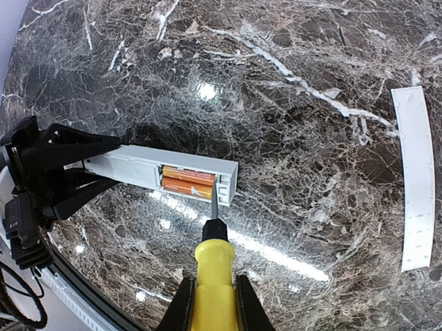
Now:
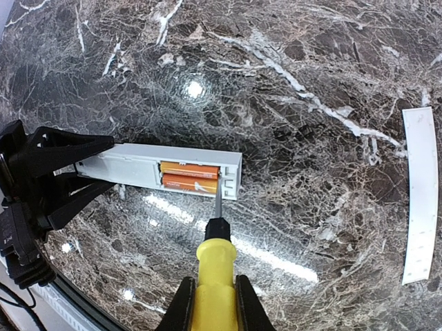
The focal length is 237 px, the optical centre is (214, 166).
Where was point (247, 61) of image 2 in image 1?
[238, 51]
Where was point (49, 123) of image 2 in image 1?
[60, 117]
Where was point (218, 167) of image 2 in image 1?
moved
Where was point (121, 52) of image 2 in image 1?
[125, 49]
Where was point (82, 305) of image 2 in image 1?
[87, 294]
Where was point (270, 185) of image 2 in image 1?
[261, 167]
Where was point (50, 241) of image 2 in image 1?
[59, 231]
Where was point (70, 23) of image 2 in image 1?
[78, 24]
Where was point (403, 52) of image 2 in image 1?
[390, 34]
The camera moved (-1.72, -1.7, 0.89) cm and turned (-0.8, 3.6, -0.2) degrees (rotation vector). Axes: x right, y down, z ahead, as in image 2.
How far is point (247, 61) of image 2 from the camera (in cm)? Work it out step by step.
Same point in image 1: (238, 51)
Lens distortion: too large to triangulate
Estimated depth ≈ 17.4 cm
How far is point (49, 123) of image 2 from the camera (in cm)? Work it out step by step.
Same point in image 1: (60, 117)
Lens distortion: too large to triangulate
Estimated depth ≈ 26.0 cm
